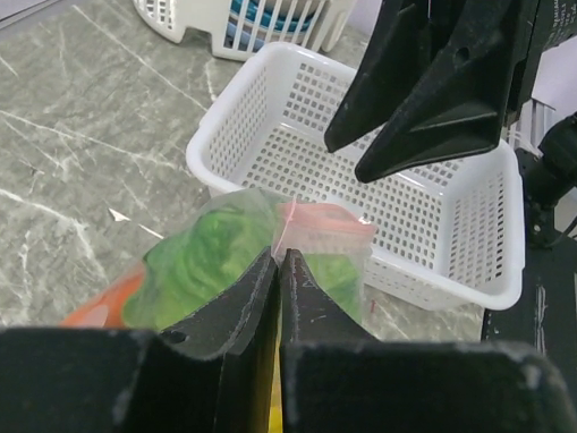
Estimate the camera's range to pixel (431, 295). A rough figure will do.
Estimated at 45 centimeters.
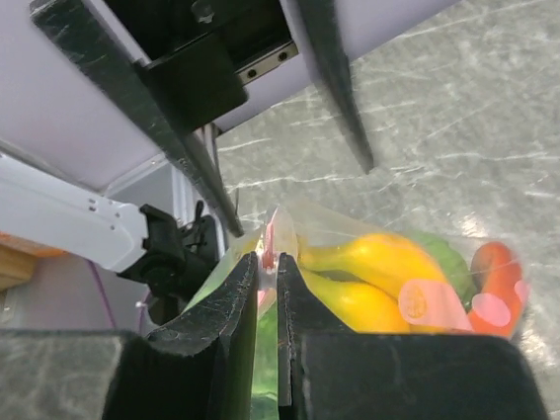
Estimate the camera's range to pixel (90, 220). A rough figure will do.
Estimated at 38 centimeters.
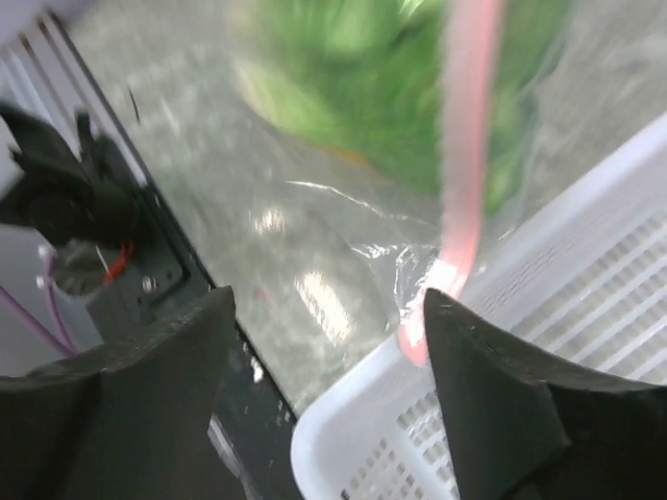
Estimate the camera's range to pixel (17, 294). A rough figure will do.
Estimated at 45 centimeters.
